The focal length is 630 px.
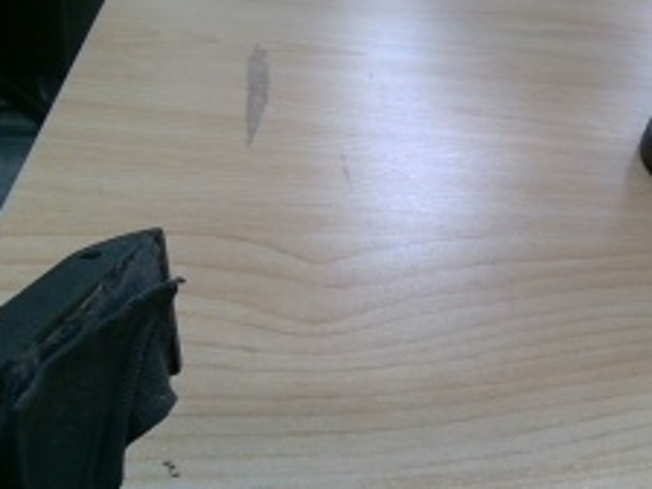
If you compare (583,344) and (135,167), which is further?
(135,167)

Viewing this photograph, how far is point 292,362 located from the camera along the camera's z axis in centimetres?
16.6

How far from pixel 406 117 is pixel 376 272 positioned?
0.105m

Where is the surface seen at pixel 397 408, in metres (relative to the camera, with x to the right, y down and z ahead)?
(0.018, 0.041, 0.157)

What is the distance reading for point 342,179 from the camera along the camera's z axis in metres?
0.234

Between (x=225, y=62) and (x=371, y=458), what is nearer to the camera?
(x=371, y=458)

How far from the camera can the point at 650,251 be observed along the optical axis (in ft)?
0.712

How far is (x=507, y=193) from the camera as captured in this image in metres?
0.238

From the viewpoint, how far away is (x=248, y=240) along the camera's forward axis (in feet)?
0.665

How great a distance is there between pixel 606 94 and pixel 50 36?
1179 mm

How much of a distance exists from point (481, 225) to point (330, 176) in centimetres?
5.8

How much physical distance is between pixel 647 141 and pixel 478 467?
0.637ft

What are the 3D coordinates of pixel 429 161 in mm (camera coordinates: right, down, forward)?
(42, -33, 250)

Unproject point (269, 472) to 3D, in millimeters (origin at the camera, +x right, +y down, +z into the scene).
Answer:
(-12, 50, 141)

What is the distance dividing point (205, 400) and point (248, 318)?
0.093 feet

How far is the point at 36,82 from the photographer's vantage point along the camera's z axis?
133.2 cm

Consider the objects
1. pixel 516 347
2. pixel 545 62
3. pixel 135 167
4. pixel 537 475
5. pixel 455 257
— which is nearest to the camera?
pixel 537 475

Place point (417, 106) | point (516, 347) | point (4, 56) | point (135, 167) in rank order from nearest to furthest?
point (516, 347) < point (135, 167) < point (417, 106) < point (4, 56)

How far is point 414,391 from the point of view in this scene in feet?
0.528

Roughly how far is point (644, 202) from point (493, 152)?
6.5 centimetres

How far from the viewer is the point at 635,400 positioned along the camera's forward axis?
0.536ft

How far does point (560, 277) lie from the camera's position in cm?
20.2

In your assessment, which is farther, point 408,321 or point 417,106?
point 417,106
